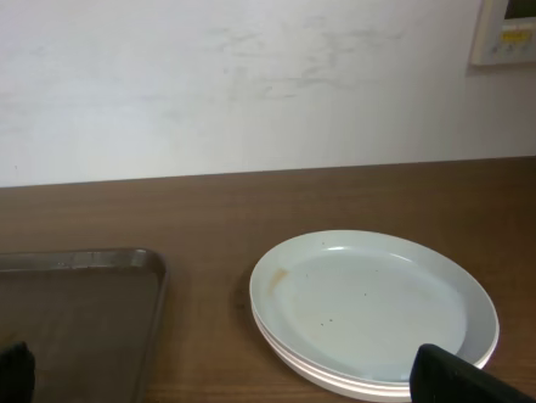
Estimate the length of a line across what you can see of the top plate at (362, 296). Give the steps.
Physical size ≈ 18.4 cm
Edges: (250, 289), (498, 327)
Size in pixels = sqrt((498 - 250)^2 + (327 - 289)^2) = 251 px
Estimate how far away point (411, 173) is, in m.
0.570
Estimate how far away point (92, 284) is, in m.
0.397
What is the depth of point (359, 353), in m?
0.295
